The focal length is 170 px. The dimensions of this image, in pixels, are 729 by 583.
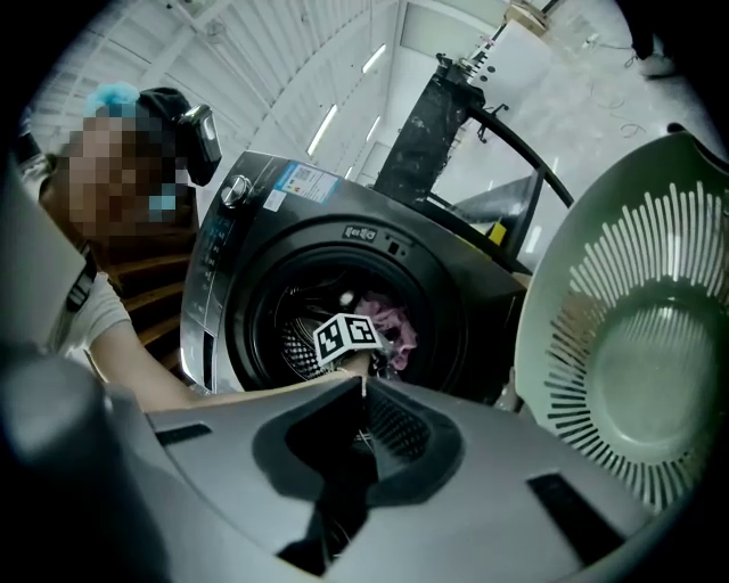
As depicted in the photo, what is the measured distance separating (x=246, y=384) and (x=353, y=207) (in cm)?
42.5

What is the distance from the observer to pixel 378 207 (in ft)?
0.930

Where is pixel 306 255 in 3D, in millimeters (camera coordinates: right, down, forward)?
(-108, -65, 291)

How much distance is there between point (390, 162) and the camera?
15.51 inches

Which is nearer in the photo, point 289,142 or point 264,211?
point 264,211

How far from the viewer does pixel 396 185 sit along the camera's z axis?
412 millimetres

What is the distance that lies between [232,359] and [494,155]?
2616 millimetres

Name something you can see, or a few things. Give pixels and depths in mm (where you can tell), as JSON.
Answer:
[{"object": "cloth", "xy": [396, 323]}, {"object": "washing machine", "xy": [246, 246], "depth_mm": 267}]

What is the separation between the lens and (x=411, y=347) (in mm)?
353

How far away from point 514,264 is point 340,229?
1.940ft

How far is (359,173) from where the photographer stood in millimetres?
5170

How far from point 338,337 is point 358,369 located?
2.42 inches

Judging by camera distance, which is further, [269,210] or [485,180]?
[485,180]

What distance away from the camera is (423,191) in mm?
417

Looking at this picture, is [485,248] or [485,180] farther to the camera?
[485,180]

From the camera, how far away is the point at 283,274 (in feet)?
0.962

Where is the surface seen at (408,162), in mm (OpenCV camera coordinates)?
(110, -353, 392)

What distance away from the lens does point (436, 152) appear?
0.381 metres
